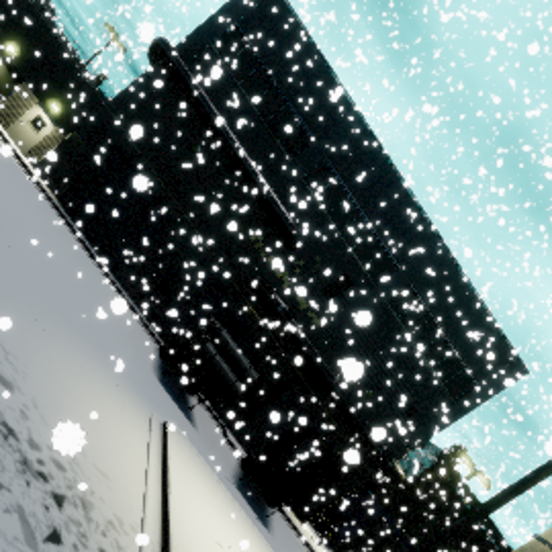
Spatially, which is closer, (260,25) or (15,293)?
(15,293)

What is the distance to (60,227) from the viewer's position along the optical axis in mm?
29377

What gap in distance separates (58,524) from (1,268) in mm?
7607

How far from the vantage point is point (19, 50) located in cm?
3447

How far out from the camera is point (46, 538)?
6.12 metres

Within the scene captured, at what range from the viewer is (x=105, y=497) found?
8.84 meters

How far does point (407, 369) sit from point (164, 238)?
15.2 m

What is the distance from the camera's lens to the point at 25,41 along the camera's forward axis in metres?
34.5

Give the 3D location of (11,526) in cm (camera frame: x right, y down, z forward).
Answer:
(-251, 236, 562)

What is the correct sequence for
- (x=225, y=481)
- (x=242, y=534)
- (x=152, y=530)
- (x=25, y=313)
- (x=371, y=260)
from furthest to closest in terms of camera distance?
(x=371, y=260) → (x=225, y=481) → (x=242, y=534) → (x=25, y=313) → (x=152, y=530)

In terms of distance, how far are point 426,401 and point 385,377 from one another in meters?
2.74

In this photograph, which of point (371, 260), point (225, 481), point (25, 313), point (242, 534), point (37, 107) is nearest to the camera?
point (25, 313)

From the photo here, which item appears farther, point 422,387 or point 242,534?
point 422,387

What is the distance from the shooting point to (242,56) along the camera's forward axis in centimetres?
3655

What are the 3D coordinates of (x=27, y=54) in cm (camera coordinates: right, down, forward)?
(-1284, -1118, 3455)

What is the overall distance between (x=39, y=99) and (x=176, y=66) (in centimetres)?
721

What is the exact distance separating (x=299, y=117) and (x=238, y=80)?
3.65 metres

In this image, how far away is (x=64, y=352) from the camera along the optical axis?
12.9m

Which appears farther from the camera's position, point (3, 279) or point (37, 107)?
point (37, 107)

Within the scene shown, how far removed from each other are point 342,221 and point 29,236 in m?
21.1

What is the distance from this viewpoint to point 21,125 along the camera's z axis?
34549 mm

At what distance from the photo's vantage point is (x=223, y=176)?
36342mm

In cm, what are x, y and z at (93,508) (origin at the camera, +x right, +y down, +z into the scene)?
(-241, 306, 808)
